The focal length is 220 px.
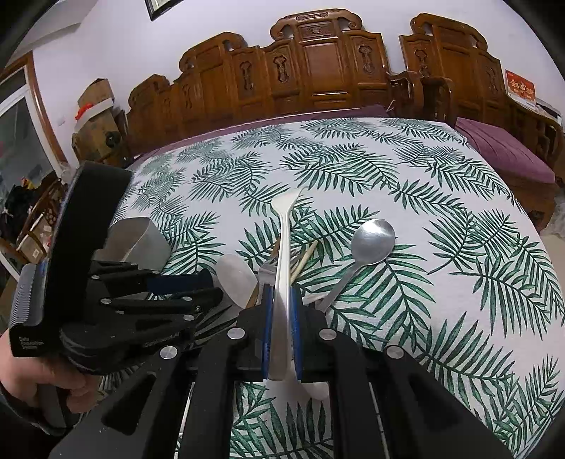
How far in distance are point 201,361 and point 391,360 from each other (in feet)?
0.219

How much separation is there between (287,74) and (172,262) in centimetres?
121.8

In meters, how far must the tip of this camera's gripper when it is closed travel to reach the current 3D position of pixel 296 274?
0.067

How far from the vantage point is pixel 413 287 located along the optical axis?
16.1cm

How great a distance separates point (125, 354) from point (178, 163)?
60.1cm

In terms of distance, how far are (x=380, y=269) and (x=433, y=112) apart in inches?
31.09

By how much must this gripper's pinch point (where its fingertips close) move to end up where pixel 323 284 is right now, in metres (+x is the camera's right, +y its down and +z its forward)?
(0.037, 0.004, 0.059)

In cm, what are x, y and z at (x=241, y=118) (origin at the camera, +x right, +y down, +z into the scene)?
(-24.7, -75.0, 119.9)

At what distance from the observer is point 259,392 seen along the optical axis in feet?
0.430

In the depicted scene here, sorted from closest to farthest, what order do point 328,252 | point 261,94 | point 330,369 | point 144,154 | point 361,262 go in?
point 330,369, point 361,262, point 328,252, point 261,94, point 144,154

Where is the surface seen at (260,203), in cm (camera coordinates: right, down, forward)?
(-2.9, -4.9, 30.1)

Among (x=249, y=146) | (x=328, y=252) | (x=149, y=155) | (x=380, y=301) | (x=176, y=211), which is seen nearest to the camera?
(x=380, y=301)

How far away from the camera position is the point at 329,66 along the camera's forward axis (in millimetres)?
889

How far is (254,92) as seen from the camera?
1.089 meters

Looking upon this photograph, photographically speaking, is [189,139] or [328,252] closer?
[328,252]

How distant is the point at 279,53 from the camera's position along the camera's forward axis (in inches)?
36.09

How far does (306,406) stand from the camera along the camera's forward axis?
11.7 centimetres

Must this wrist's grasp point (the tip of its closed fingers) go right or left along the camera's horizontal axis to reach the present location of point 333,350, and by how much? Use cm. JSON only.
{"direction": "right", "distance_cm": 1.8}

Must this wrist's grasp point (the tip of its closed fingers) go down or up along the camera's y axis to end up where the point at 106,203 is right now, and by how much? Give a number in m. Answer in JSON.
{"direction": "up", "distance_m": 0.053}

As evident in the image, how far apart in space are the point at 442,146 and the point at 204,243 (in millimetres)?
473

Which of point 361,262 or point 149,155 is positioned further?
point 149,155

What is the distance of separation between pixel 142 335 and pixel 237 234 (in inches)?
7.36

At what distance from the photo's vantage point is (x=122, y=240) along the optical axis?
0.938ft

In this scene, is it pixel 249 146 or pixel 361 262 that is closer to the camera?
pixel 361 262

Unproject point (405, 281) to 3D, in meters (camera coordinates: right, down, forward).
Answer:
(0.110, 0.038, 0.167)

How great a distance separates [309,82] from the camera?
97.5 centimetres

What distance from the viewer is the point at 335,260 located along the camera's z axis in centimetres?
20.3
